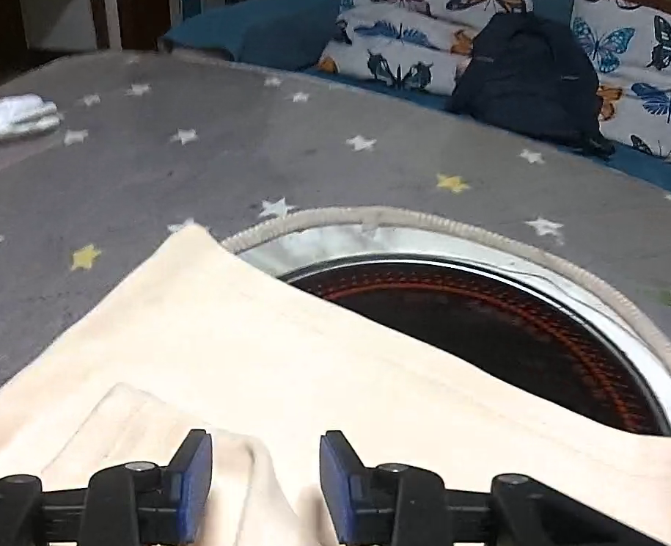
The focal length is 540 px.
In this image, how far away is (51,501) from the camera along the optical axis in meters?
0.079

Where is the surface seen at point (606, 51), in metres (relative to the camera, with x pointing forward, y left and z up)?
(1.405, -0.833, 0.670)

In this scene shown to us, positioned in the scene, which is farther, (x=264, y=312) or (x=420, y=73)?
(x=420, y=73)

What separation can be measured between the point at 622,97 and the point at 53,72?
4.871 feet

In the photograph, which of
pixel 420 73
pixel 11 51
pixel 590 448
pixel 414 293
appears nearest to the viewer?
pixel 590 448

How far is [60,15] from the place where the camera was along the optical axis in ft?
8.059

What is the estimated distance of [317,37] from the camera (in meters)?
1.602

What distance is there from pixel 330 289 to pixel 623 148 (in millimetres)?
1422

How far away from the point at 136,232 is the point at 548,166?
12.90 inches

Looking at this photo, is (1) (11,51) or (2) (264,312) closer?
(2) (264,312)

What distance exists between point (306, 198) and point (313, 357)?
0.141 m

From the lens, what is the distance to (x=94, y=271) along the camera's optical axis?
0.909 feet

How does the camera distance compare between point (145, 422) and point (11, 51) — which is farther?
point (11, 51)

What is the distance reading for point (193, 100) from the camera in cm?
48.4

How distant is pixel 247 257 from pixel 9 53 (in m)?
3.130

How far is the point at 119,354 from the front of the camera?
0.223 metres

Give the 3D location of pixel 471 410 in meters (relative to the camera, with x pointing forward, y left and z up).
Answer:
(0.221, -0.059, -0.057)

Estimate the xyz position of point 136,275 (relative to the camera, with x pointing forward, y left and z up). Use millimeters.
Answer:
(257, 98, -1)

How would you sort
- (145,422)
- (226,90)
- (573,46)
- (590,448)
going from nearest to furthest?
1. (145,422)
2. (590,448)
3. (226,90)
4. (573,46)

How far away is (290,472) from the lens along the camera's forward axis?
0.190 m

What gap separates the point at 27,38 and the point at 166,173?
3.142 meters

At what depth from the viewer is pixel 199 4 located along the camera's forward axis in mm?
3078

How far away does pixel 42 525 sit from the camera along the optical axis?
0.243 feet
